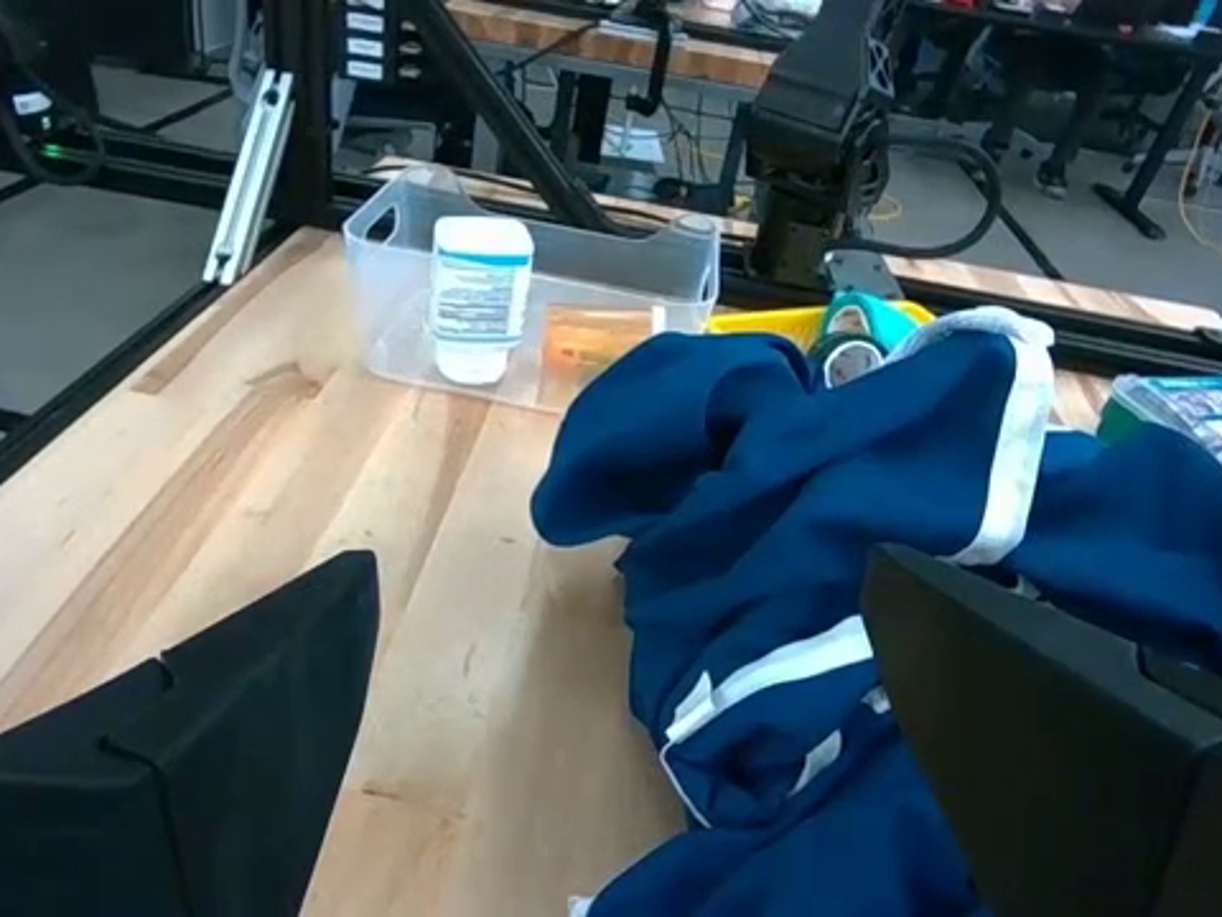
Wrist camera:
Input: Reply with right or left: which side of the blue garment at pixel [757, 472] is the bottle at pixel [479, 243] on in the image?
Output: left
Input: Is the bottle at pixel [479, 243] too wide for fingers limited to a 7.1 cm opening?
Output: nope
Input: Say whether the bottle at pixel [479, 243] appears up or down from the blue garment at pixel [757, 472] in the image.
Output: up
